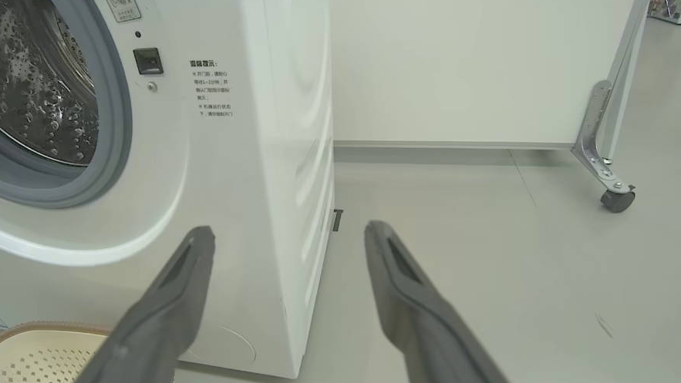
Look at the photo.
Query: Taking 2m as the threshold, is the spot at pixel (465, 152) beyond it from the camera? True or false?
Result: false
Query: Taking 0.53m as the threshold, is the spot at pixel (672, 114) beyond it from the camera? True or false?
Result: true
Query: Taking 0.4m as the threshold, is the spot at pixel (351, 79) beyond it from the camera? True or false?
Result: true
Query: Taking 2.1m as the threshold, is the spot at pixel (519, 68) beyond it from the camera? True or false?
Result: false
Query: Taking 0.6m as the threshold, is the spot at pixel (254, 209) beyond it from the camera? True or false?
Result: false
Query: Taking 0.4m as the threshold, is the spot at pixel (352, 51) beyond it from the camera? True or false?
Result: true
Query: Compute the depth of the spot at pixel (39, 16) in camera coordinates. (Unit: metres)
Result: 0.601m
